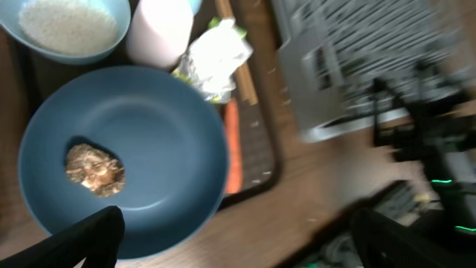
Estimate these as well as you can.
I need the bowl at (x=124, y=110) at the carrot. Do I move it left or right in the picture?
Answer: Right.
Is 0.5 m forward too far, in the sense that the gripper's fingertips would go past the bowl at (x=124, y=110)?
Answer: Yes.
